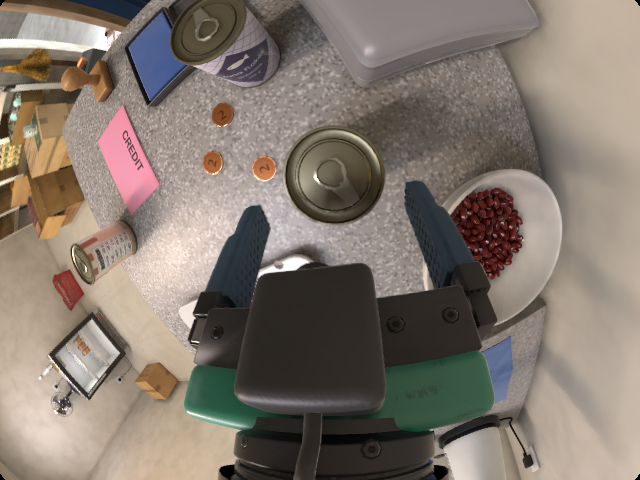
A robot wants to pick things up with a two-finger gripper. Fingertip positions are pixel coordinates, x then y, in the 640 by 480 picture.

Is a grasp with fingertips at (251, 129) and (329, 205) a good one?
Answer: No

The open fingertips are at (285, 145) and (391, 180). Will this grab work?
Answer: Yes

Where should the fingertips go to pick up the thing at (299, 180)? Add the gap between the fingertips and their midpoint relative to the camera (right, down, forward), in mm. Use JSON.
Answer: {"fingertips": [[280, 153], [390, 192]], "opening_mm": 79, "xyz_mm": [10, -46, 154]}

